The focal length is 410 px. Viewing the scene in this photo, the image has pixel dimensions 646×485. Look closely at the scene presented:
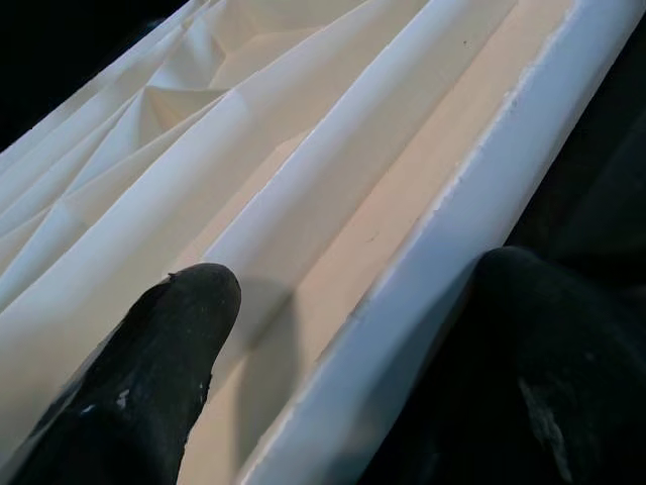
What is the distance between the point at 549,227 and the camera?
102mm

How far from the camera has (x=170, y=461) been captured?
66mm

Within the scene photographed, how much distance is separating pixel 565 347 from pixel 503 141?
0.047 metres

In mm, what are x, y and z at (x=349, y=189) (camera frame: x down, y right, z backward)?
(-16, 9, -137)

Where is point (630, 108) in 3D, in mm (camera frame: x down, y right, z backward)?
(-35, 83, -110)

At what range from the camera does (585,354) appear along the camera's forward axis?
0.064 metres

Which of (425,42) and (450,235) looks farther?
(425,42)

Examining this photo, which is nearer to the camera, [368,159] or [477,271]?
[477,271]

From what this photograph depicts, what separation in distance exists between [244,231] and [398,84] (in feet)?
0.241

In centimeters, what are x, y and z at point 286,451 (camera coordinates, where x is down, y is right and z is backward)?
(3.8, -0.7, -7.2)

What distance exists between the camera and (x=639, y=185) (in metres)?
0.093

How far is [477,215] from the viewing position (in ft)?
0.302

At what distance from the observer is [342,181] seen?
136mm

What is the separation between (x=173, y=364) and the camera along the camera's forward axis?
0.068 meters

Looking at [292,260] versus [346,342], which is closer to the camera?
[346,342]

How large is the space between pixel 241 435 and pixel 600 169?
0.115 meters

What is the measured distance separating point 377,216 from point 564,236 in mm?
52

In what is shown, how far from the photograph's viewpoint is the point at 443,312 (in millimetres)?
94

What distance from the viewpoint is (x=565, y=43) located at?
10.0 cm

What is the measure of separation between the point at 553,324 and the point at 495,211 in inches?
1.28
